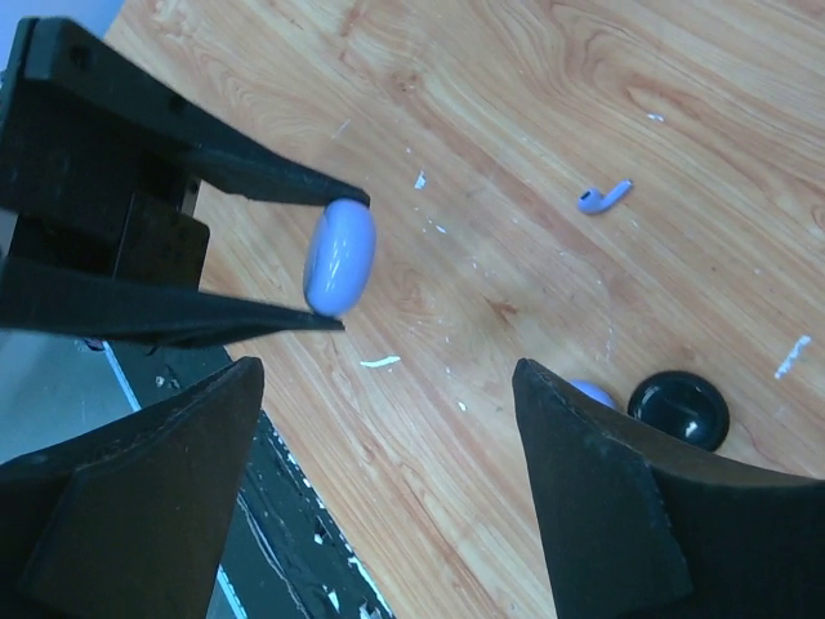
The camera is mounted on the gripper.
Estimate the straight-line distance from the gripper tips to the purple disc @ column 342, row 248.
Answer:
0.063m.
